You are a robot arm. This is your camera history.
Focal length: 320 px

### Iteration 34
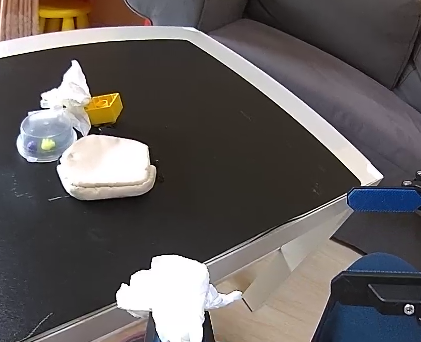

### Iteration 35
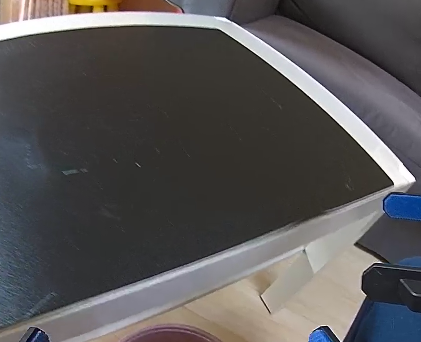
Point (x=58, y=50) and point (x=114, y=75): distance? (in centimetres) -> roughly 11.0 centimetres
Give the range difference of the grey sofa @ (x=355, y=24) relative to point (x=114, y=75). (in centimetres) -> roughly 65.7 centimetres
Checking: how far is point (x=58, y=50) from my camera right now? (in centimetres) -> roughly 38.4 centimetres
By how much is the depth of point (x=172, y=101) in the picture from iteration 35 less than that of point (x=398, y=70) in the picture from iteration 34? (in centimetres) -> 75.1 centimetres
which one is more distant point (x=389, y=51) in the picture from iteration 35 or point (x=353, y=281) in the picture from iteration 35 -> point (x=389, y=51) in the picture from iteration 35
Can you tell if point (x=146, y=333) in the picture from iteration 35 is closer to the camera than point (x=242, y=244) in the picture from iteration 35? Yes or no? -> no
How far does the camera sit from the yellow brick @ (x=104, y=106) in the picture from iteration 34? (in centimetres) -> roughly 30.6 centimetres
